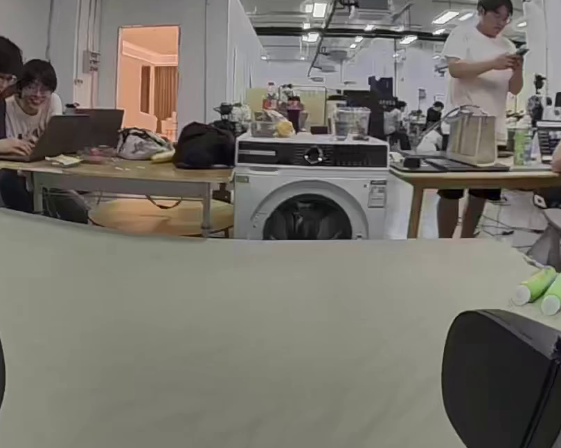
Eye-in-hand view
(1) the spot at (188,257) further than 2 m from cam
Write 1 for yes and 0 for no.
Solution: 0
